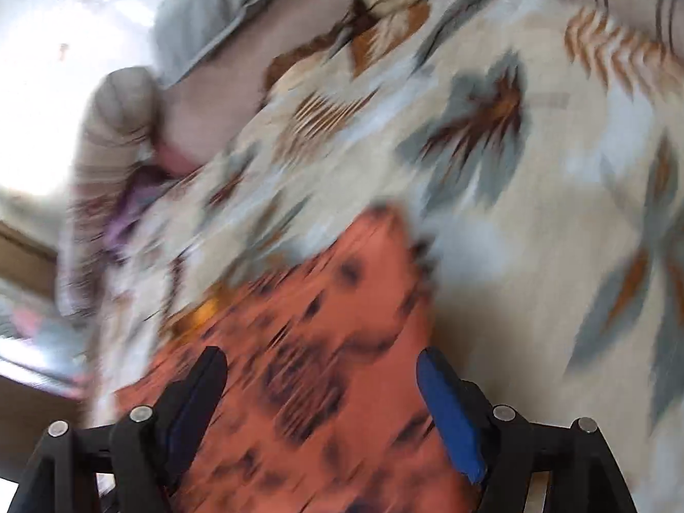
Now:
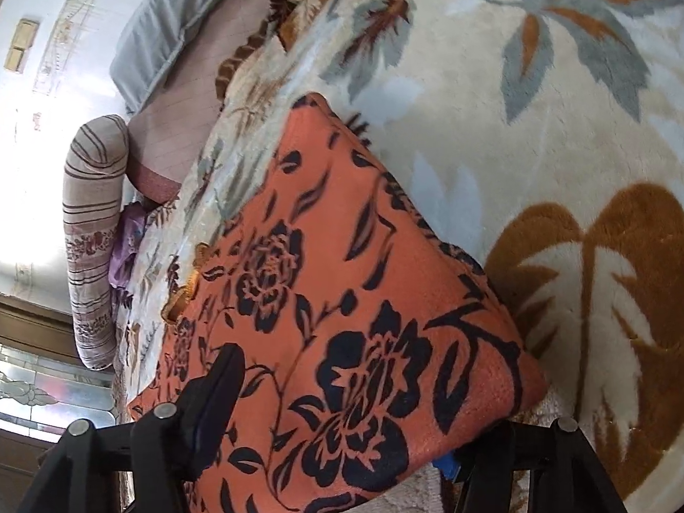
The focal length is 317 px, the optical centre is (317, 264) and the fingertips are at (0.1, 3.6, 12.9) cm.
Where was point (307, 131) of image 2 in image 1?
[380, 253]
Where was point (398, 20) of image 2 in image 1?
[506, 133]
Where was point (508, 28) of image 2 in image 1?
[618, 249]
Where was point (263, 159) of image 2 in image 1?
[307, 216]
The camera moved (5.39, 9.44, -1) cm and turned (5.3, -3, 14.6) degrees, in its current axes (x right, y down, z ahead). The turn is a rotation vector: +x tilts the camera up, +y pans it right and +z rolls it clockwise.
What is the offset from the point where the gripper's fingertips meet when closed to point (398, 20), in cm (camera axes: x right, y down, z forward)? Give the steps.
Match in image 1: (506, 133)
Lens distortion: too large to triangulate
Depth ≈ 20.3 cm
Right of the camera ≈ 6.8 cm
Down from the camera ≈ -20.7 cm
Offset = (right, down, depth) − fingertips = (6.8, -20.7, 20.3) − (0.1, 3.6, 12.9) = (6.7, -24.3, 7.4) cm
Between the fingers? no
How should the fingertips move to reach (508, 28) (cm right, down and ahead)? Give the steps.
Match in image 1: (618, 249)
Lens distortion: too large to triangulate
Depth ≈ 11.7 cm
Right of the camera ≈ 10.8 cm
Down from the camera ≈ -13.4 cm
Offset = (right, down, depth) − fingertips = (10.8, -13.4, 11.7) − (0.1, 3.6, 12.9) = (10.7, -17.0, -1.2) cm
Between the fingers? no
